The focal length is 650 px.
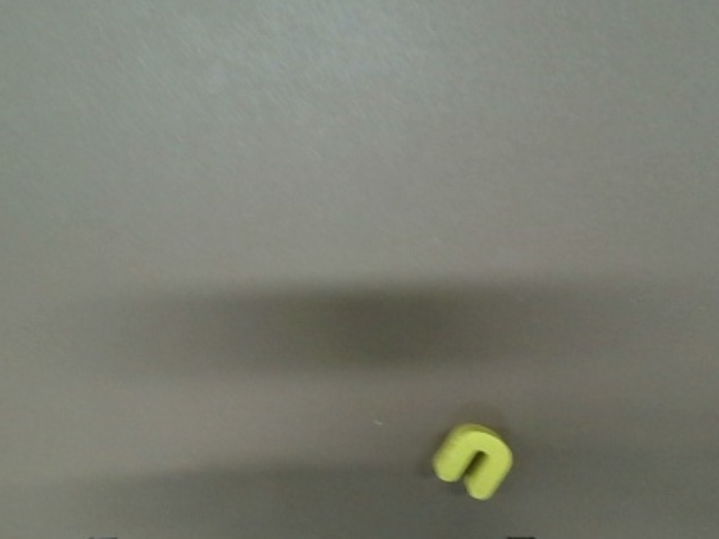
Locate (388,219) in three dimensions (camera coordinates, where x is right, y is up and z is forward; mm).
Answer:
(10, 17, 231)

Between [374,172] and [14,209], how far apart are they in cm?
12.5

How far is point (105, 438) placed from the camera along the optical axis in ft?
0.78

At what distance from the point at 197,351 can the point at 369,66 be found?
116 millimetres

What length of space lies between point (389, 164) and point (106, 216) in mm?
100

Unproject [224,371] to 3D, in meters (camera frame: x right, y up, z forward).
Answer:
(-0.049, -0.037, 0.236)

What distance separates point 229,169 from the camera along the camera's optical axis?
0.742ft

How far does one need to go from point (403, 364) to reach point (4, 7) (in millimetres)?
181

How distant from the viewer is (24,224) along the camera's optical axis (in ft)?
0.74

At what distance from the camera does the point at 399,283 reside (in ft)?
0.77

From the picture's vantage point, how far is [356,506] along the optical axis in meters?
0.25

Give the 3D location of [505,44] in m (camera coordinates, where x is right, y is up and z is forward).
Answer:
(0.049, 0.075, 0.224)

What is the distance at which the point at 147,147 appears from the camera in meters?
0.22

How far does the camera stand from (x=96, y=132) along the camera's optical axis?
0.22 metres

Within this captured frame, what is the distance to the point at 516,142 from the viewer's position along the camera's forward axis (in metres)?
0.23

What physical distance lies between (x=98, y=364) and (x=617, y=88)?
207 mm

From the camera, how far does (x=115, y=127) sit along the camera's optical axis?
8.77 inches

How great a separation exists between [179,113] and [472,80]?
10.0 cm
